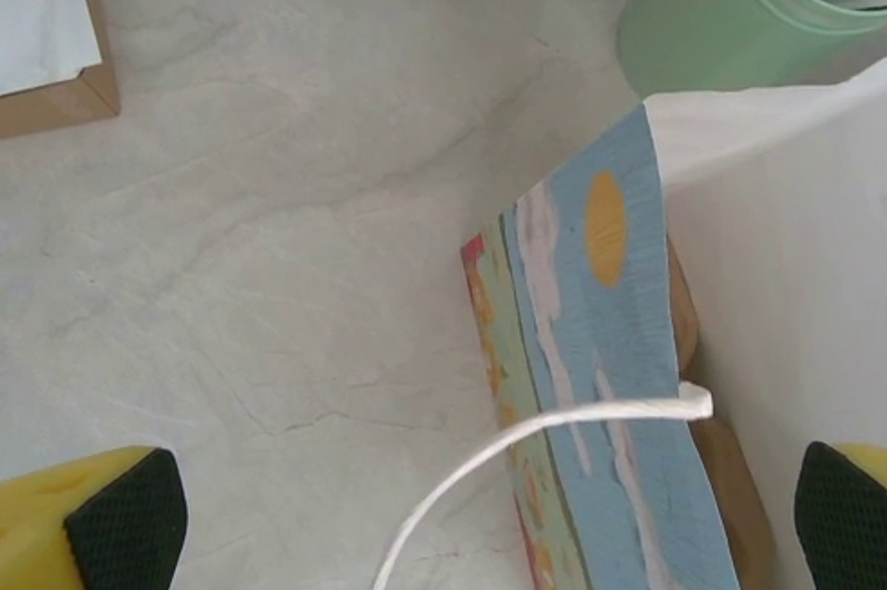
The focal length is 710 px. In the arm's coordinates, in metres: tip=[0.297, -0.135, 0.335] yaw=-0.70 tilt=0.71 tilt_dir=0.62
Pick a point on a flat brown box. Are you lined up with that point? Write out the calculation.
Flat brown box: pixel (6, 104)
Going straight down, the gripper lands at: (365, 407)
Error right in the picture ≈ -0.181 m
Error up in the picture ≈ 0.145 m
Picture right, in the arm's axes = (cos(yaw), sin(yaw)) = (cos(-0.70), sin(-0.70)) = (0.765, -0.644)
Picture up, in the arm's axes = (-sin(yaw), cos(yaw)) = (0.644, 0.765)
Move = error right * picture right + error up * picture up = -0.181 * (0.765, -0.644) + 0.145 * (0.644, 0.765) = (-0.045, 0.227) m
Target = tip + move = (0.297, -0.135) + (-0.045, 0.227) = (0.252, 0.092) m
Distance to move = sqrt((-0.045)^2 + 0.227^2) = 0.231 m
Lined up (within 0.02 m)? 0.231 >= 0.02, so no
